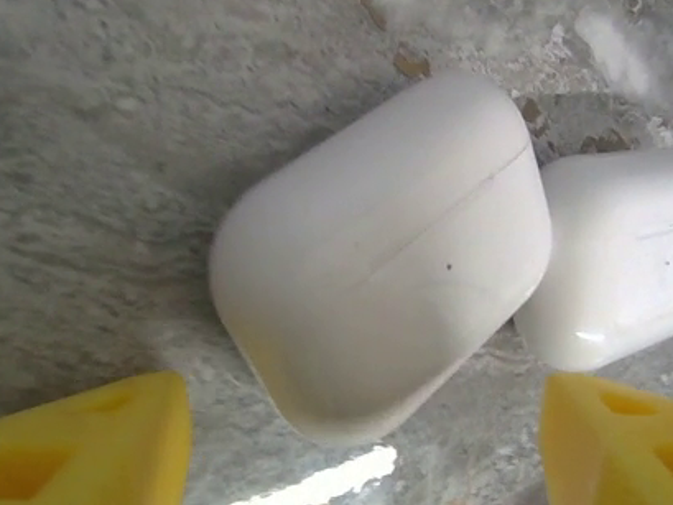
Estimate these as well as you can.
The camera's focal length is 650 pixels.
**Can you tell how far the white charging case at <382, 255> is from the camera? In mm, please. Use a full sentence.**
In camera coordinates, the white charging case at <382, 255> has a depth of 90 millimetres.

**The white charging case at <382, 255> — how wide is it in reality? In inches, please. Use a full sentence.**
To grasp the white charging case at <382, 255>, the gripper must open about 2.2 inches.

